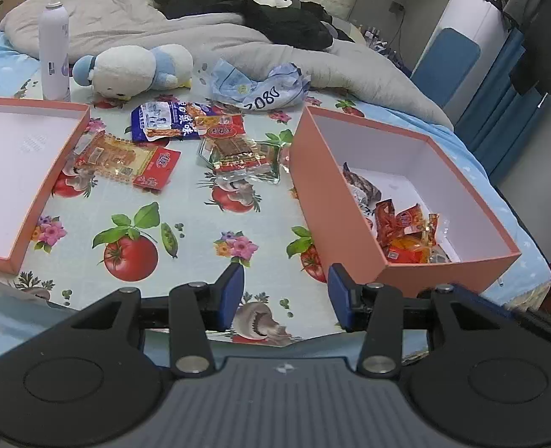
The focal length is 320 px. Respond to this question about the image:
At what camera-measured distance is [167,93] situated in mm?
629

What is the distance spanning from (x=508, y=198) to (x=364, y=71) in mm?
2009

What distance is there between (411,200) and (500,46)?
223.9 centimetres

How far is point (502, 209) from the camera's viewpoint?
0.778 m

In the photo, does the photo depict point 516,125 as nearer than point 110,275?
No

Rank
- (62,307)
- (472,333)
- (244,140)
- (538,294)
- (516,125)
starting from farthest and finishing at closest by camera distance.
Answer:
(516,125), (538,294), (244,140), (62,307), (472,333)

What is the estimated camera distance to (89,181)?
0.414 metres

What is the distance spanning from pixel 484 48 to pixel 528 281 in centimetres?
207.3

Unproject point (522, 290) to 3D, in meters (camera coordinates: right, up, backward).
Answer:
(0.574, -0.170, -0.565)

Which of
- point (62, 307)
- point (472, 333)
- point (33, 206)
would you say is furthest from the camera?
point (33, 206)

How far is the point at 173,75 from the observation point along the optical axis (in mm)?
581

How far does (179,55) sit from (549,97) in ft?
8.050

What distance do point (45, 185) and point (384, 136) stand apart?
605mm

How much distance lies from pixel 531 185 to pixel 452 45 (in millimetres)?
1247

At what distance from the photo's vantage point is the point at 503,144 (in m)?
1.927

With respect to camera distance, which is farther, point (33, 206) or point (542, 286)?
point (542, 286)

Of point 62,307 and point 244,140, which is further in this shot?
point 244,140

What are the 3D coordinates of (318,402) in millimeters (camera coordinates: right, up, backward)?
(7, -33, -51)

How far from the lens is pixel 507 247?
0.428m

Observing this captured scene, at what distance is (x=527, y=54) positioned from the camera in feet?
3.203

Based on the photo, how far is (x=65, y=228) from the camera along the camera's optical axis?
349mm

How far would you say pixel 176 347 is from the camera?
6.8 cm

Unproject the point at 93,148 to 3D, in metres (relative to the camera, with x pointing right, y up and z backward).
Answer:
(-0.296, 0.116, -0.442)
